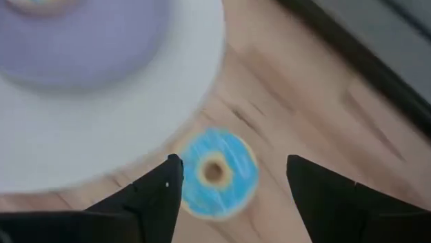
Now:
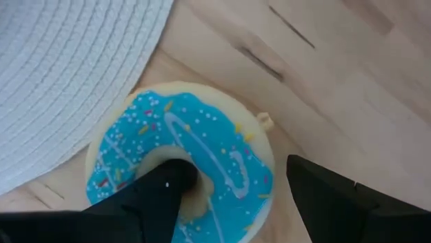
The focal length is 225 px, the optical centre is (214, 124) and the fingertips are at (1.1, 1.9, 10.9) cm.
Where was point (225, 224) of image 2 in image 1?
[237, 189]
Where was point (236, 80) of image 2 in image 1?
[233, 126]
